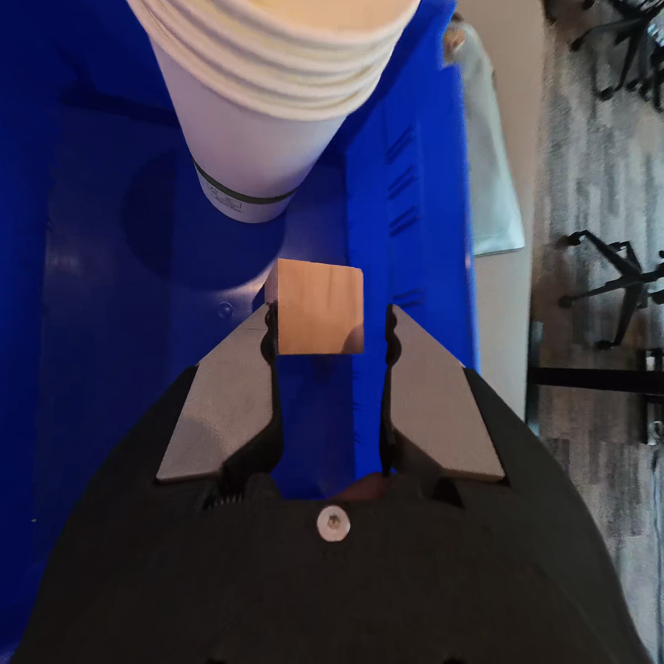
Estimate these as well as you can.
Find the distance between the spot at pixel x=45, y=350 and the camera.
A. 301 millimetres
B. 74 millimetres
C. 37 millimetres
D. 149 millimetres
D. 149 millimetres
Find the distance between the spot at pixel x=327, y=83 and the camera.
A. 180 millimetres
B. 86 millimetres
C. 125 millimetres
B. 86 millimetres
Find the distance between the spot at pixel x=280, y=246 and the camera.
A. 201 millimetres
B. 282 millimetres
A. 201 millimetres
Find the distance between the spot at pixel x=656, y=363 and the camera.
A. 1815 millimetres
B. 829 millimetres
A. 1815 millimetres
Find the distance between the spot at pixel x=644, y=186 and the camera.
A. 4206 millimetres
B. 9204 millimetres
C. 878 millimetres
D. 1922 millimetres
D. 1922 millimetres
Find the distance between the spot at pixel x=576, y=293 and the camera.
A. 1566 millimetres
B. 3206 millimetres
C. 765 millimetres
A. 1566 millimetres
